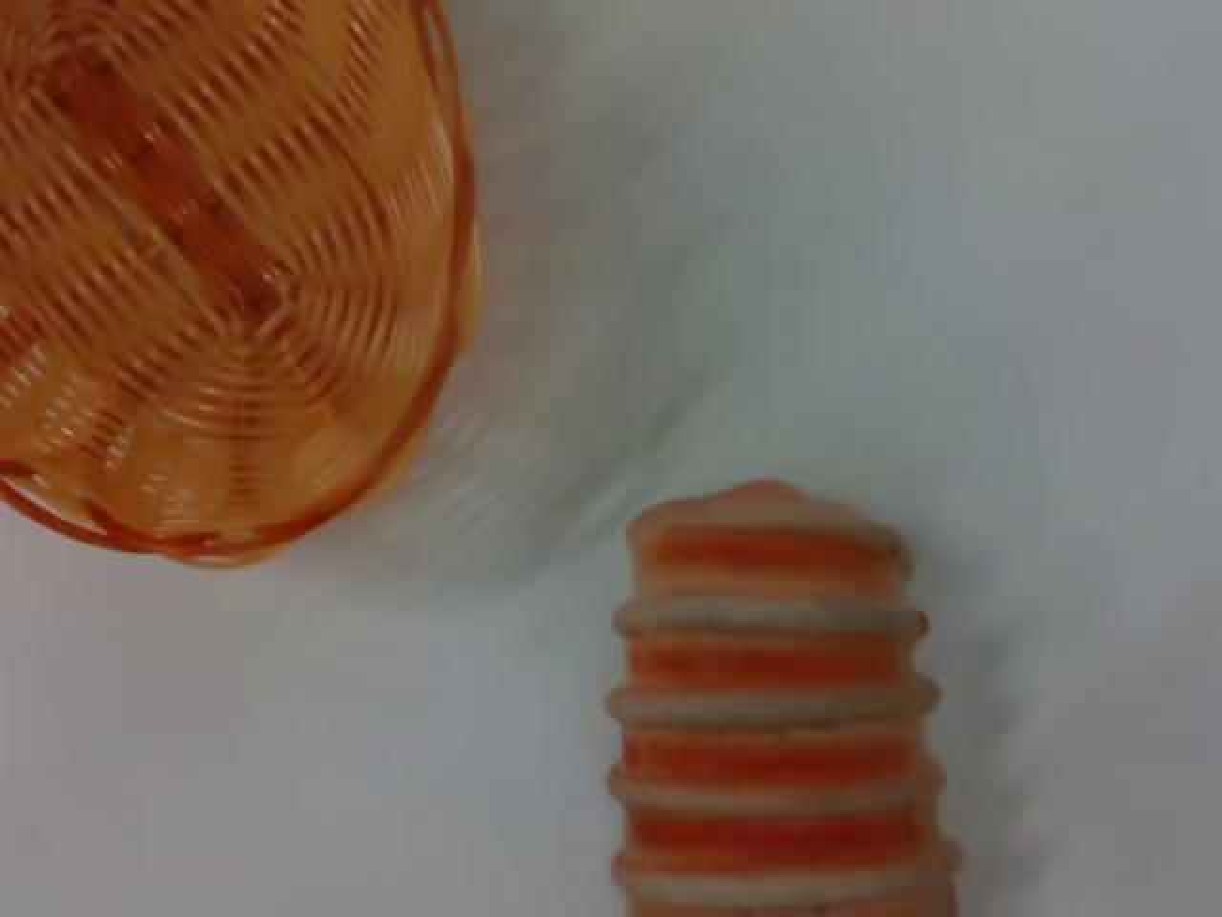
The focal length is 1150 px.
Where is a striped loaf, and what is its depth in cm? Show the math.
Location: (778, 782)
Edges: (610, 710), (936, 695)
Size in the image = √((936 − 610)² + (710 − 695)²) = 326 px
Actual size ≈ 5.8 cm
Distance from the camera = focal length × actual size / size in the image = 1150 × 5.8 / 326 = 20.5 cm
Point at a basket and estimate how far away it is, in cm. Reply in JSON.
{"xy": [239, 253], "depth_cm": 24.0}
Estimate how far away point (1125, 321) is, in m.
0.235
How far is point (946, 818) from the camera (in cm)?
22.4
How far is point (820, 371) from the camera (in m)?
0.240
